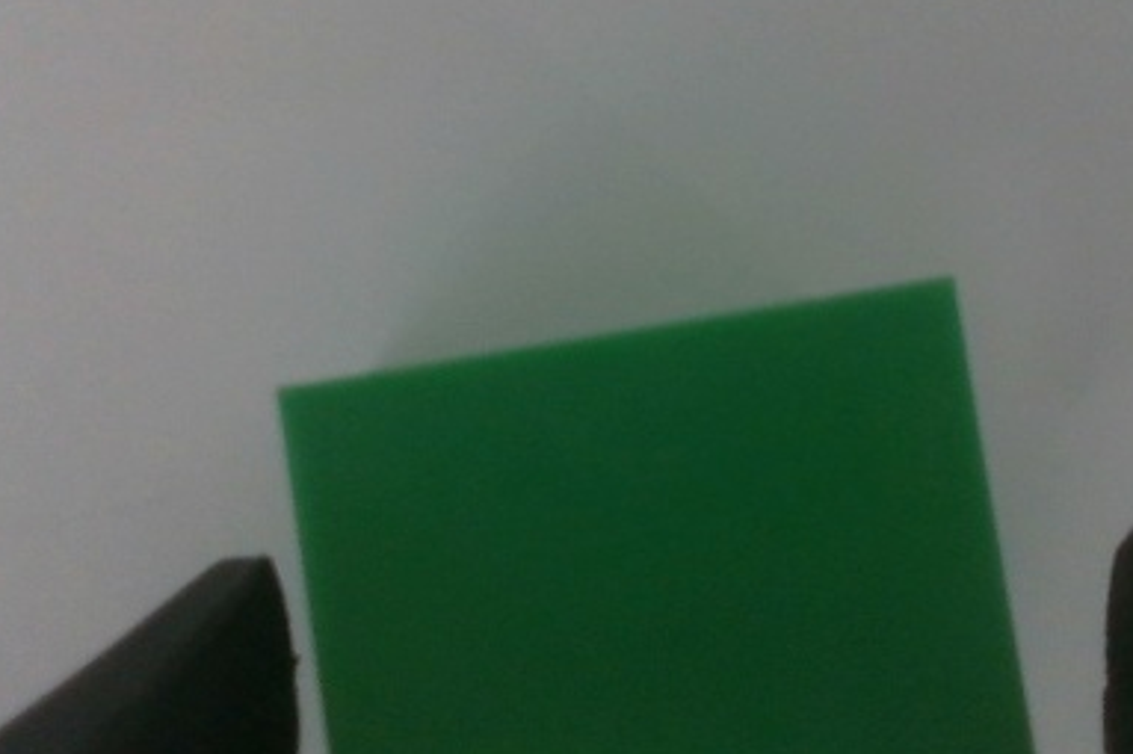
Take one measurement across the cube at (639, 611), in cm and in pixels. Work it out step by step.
Real size ~ 5.6 cm
Endpoints: (318, 661), (999, 556)
Apparent size = sqrt((999 - 318)**2 + (661 - 556)**2) = 689 px
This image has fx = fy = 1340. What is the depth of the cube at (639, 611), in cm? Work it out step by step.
Depth = focal length * real size / apparent size = 1340 * 5.6 / 689 = 10.9 cm
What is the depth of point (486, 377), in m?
0.105
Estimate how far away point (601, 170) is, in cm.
15.6
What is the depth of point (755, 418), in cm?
10.8
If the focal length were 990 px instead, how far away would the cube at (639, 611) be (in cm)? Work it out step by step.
Depth = focal length * real size / apparent size = 990 * 5.6 / 689 = 8.0 cm
